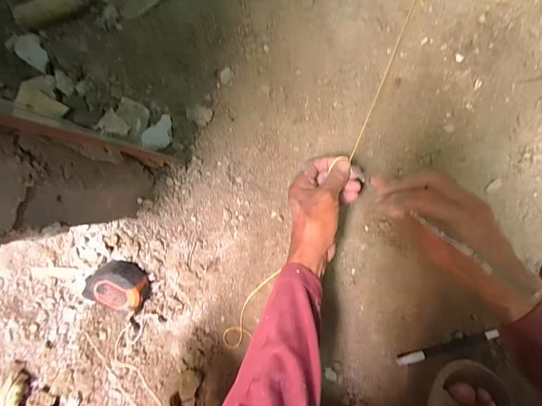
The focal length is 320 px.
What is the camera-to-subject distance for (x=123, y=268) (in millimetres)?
514

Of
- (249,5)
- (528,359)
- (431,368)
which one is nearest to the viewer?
(528,359)

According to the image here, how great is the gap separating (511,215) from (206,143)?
1.558 ft

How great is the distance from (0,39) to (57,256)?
0.42m

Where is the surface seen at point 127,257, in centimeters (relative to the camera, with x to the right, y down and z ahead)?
(-23.2, 8.8, 52.8)

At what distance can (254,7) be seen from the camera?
20.32 inches

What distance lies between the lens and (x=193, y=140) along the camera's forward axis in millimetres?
538

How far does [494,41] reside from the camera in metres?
0.45

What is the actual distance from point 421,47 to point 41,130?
487mm

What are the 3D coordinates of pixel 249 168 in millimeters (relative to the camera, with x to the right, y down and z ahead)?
(-35, -56, 523)

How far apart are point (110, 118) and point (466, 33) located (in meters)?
0.58

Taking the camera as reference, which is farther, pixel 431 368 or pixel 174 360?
pixel 174 360

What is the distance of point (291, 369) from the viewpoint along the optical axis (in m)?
0.30

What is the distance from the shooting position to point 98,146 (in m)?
0.34

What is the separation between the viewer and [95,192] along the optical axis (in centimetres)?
39.4

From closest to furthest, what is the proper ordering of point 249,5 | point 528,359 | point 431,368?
1. point 528,359
2. point 431,368
3. point 249,5

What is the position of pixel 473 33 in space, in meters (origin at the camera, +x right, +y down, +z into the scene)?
(0.296, -0.247, 0.453)

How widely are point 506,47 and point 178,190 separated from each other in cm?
53.1

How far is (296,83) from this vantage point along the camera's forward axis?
1.652 feet

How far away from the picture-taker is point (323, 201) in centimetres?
37.1

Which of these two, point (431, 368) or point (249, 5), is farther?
point (249, 5)

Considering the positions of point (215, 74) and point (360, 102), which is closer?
point (360, 102)

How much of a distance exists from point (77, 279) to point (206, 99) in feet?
1.32
